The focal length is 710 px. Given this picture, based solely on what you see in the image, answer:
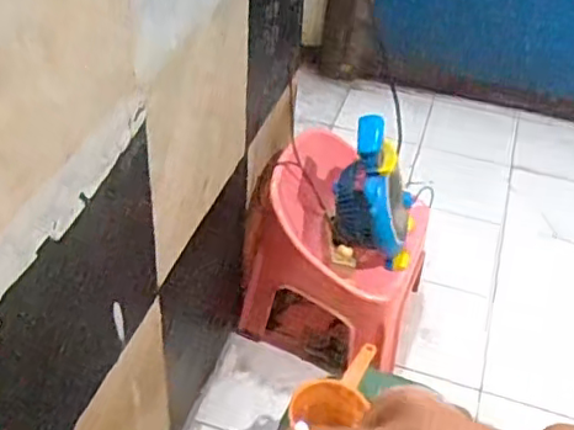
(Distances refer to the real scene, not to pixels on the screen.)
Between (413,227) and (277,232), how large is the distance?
16.25 inches

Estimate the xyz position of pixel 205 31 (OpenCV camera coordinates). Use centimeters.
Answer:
(-11.6, -25.9, 99.7)

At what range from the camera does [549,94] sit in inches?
96.48

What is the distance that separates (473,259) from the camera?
1.935 m

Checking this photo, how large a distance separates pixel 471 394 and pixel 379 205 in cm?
53.2

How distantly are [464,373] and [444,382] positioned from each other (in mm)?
157

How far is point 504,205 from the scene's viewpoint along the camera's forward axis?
6.919 feet

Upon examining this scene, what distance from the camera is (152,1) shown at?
0.875 metres

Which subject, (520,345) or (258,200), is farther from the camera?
(520,345)

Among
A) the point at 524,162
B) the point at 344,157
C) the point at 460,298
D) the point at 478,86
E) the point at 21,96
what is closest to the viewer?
the point at 21,96

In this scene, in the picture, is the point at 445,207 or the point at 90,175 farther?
the point at 445,207

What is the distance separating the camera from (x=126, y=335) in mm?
1021

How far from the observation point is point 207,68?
1.042 m

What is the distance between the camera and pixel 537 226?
204.1 cm

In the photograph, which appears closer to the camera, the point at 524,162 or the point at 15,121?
the point at 15,121

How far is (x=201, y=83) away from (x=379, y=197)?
518 mm

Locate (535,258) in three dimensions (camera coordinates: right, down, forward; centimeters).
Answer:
(70.2, 12.2, 201.3)

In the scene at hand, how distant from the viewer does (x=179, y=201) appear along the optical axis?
1238 mm

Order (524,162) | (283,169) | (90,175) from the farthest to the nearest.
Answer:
(524,162) > (283,169) > (90,175)

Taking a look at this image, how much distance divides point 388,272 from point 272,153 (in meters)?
0.363

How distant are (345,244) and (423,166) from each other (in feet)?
2.372

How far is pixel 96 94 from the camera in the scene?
0.756 metres

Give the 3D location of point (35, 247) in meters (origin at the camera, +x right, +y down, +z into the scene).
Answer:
(-0.262, 0.033, 0.727)
